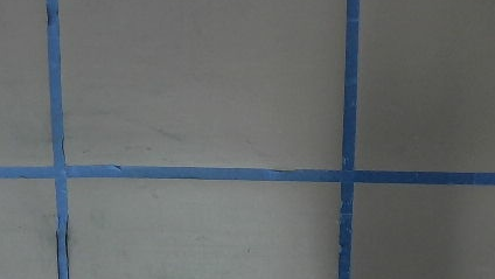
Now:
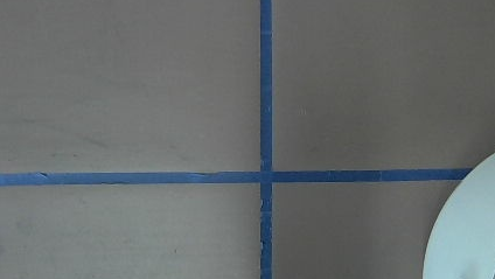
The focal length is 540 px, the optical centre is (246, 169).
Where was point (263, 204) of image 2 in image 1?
[343, 205]
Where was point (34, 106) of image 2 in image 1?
[108, 97]
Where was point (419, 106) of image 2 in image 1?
out of view
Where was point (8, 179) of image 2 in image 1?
[82, 170]
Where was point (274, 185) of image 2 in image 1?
[356, 185]
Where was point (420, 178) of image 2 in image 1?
out of view
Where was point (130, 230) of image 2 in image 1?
[202, 227]
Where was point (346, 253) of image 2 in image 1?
[432, 261]
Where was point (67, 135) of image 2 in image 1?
[141, 128]
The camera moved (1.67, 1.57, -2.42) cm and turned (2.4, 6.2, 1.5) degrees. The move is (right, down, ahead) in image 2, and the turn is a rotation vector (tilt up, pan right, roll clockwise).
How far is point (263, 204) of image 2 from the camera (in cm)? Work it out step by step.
Match in image 1: (343, 205)
Lens distortion: small
With the camera's turn undone = (343, 205) rotated by (-2.4, -6.2, -1.5) degrees = (285, 225)
Shift in x = 285 - 263 = 22 px
Pixels from centre = 285 - 246 = 39 px
Depth = (focal length * move right - pixels from centre * move ahead) / shift = (540 * 1.67 - 39 * (-2.42)) / 22 = (901.8 - (-94.38)) / 22 = 996.18 / 22 = 45.3 cm
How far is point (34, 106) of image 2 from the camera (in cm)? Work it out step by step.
Match in image 1: (108, 97)
Lens distortion: small
With the camera's turn undone = (108, 97) rotated by (-2.4, -6.2, -1.5) degrees = (43, 122)
Shift in y = 122 - 106 = 16 px
Pixels from centre = 122 - 169 = -47 px
Depth = (focal length * move down - pixels from centre * move ahead) / shift = (540 * 1.57 - (-47) * (-2.42)) / 16 = (847.8 - 113.74) / 16 = 734.06 / 16 = 45.9 cm
